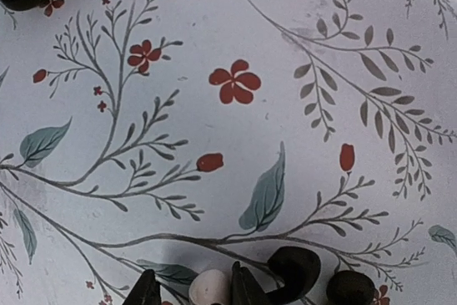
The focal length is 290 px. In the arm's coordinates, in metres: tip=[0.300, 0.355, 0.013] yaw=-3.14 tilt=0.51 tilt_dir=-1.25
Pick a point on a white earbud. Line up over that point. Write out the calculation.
White earbud: pixel (209, 292)
Where the gripper would land: (194, 280)
Offset right in the picture ≈ 0.006 m
Offset up in the picture ≈ -0.003 m
Picture right, in the arm's axes = (cos(yaw), sin(yaw)) = (cos(-3.14), sin(-3.14)) = (-1.000, -0.002)
Picture up, in the arm's axes = (-sin(yaw), cos(yaw)) = (0.002, -1.000)
Move = offset right × picture right + offset up × picture up = 0.006 × (-1.000, -0.002) + (-0.003) × (0.002, -1.000) = (-0.006, 0.003) m
New position = tip + move = (0.300, 0.355) + (-0.006, 0.003) = (0.294, 0.358) m
Distance to move = √((-0.006)² + 0.003²) = 0.007 m
Lined up already (within 0.02 m)? 0.007 < 0.02, so yes
